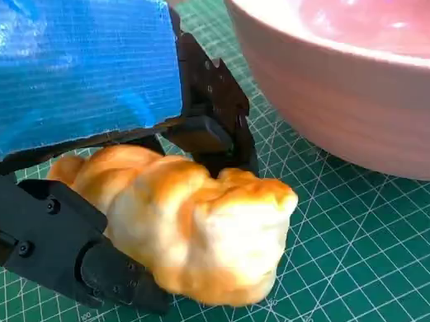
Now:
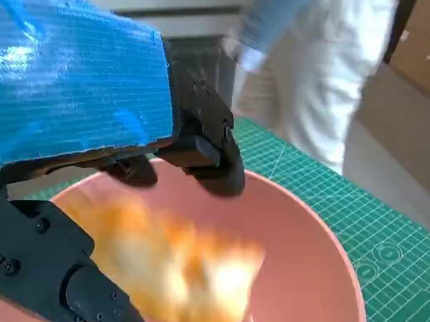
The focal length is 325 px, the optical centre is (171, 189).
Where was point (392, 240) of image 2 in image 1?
out of view
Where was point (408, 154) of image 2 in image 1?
out of view
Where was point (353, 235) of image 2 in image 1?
out of view
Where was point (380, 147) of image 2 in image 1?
out of view
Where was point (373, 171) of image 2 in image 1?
out of view
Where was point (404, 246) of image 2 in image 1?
out of view
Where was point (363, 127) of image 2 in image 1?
out of view
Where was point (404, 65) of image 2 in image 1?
out of view
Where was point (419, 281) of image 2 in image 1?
out of view
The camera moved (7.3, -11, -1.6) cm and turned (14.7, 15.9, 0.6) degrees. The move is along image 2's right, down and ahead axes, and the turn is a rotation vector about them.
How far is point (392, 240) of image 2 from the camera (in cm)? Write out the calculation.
Same point in image 1: out of view, so can't triangulate
Estimated depth ~ 30.6 cm
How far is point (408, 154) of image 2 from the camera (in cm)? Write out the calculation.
Same point in image 1: out of view, so can't triangulate
Estimated depth ~ 158.3 cm
